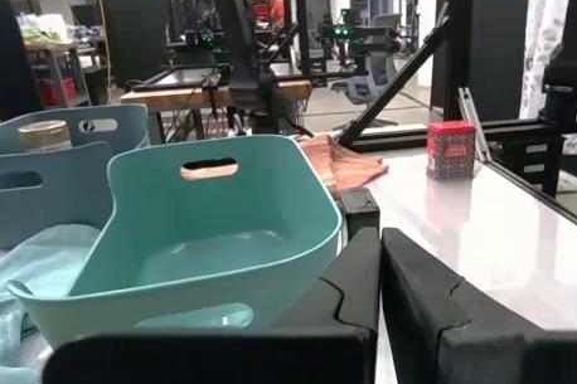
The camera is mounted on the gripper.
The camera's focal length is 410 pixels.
Question: Set the gripper width for the red-lidded square jar: how wide is it (centimetres)?
Answer: 7.2

